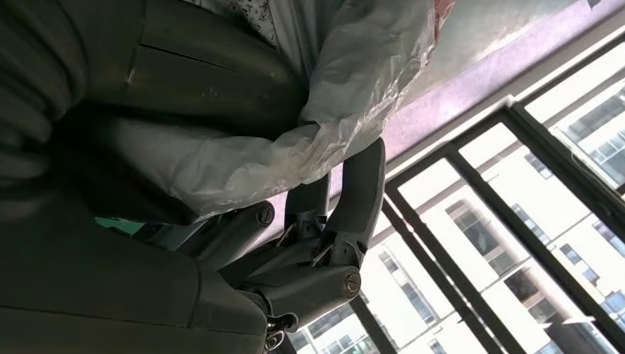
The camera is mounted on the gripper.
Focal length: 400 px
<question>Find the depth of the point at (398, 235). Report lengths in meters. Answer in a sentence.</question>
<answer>Along the camera's viewing axis, the point at (398, 235) is 3.10 m out.</answer>
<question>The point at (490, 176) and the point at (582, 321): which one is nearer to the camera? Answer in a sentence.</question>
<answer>Measured from the camera, the closer of the point at (490, 176) and the point at (582, 321) is the point at (582, 321).</answer>
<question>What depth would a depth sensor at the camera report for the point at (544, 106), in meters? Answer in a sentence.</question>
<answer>The range from the camera to the point at (544, 106) is 3.38 m.</answer>
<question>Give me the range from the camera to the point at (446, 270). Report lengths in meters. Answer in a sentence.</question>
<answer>The point at (446, 270) appears at a camera distance of 2.89 m.</answer>
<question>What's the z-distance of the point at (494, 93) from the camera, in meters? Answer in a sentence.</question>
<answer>From the lens, the point at (494, 93) is about 3.16 m away.</answer>
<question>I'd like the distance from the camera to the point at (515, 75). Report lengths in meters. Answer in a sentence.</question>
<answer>The point at (515, 75) appears at a camera distance of 3.12 m.</answer>
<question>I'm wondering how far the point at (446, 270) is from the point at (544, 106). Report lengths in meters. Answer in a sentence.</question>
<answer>Measured point to point, the point at (544, 106) and the point at (446, 270) are 1.74 m apart.</answer>
